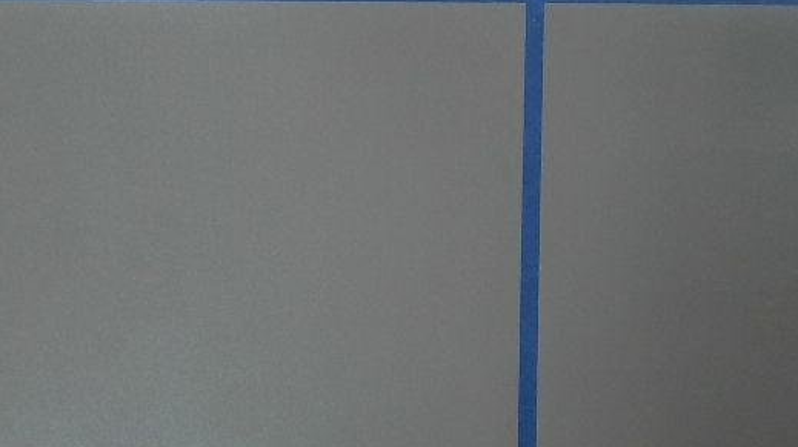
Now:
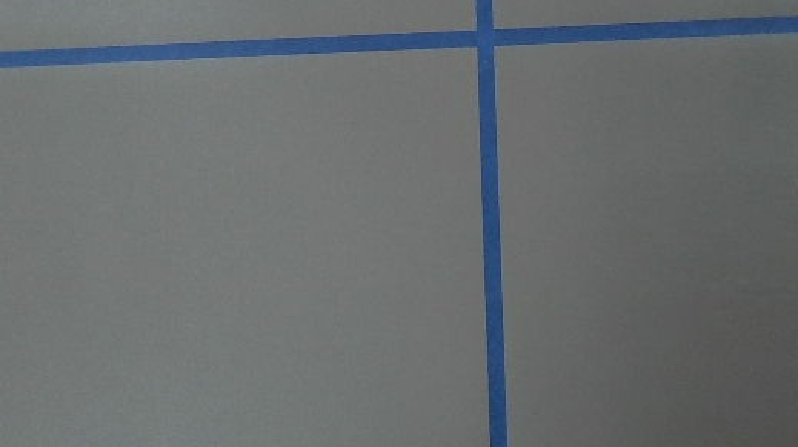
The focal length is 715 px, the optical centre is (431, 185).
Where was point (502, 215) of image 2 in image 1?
[543, 188]
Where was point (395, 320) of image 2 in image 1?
[423, 294]
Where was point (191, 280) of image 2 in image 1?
[204, 242]
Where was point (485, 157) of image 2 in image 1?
[528, 124]
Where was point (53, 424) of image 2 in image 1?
[49, 389]
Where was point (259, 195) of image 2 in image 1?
[280, 154]
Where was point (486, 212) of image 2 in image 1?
[527, 184]
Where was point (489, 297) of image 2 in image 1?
[525, 274]
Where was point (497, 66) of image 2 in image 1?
[546, 26]
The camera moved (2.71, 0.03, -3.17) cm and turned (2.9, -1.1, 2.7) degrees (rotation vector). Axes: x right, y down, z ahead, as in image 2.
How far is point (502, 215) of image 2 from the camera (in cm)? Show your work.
Match in image 1: (543, 188)
Lens distortion: small
Without the rotation = (543, 188) rotated by (-2.9, 1.1, -2.7) degrees = (558, 219)
Parallax in x = 558 − 502 = 56 px
Pixels from centre = 558 − 431 = 127 px
Depth = (focal length × move right − pixels from centre × move ahead) ÷ parallax = (715 × 2.71 − 127 × (-3.17)) ÷ 56 = (1937.65 − (-402.59)) ÷ 56 = 2340.24 ÷ 56 = 41.8 cm
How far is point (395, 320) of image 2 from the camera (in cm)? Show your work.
Match in image 1: (423, 294)
Lens distortion: small
Without the rotation = (423, 294) rotated by (-2.9, 1.1, -2.7) degrees = (443, 331)
Parallax in x = 443 − 395 = 48 px
Pixels from centre = 443 − 431 = 12 px
Depth = (focal length × move right − pixels from centre × move ahead) ÷ parallax = (715 × 2.71 − 12 × (-3.17)) ÷ 48 = (1937.65 − (-38.04)) ÷ 48 = 1975.69 ÷ 48 = 41.2 cm
